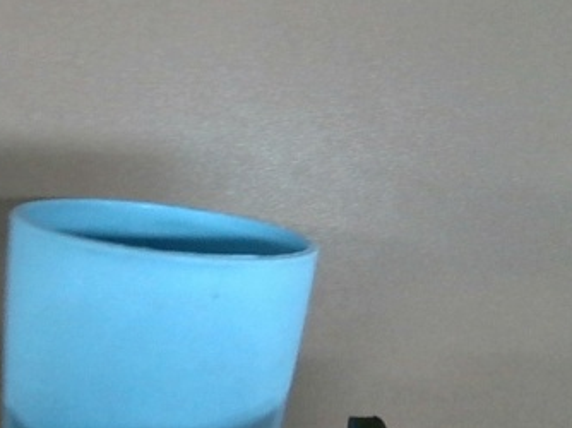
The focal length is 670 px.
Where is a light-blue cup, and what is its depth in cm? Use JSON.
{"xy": [153, 329], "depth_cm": 13.5}
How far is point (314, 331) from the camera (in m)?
0.210
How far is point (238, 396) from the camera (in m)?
0.146
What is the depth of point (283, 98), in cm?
20.8
